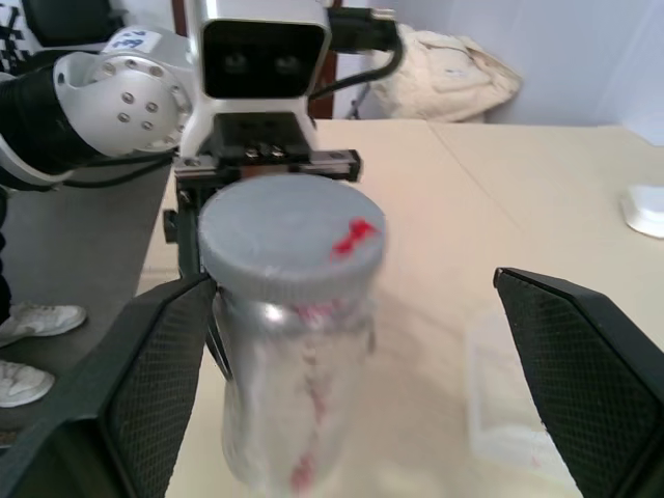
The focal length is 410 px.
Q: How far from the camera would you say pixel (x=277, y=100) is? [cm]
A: 15.6 cm
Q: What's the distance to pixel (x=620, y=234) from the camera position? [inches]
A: 17.4 in
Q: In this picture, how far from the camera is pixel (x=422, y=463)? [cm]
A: 23.1 cm
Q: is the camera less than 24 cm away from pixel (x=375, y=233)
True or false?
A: true
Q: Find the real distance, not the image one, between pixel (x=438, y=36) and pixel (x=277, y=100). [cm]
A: 115.2 cm
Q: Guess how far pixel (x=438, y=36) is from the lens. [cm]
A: 112.4 cm
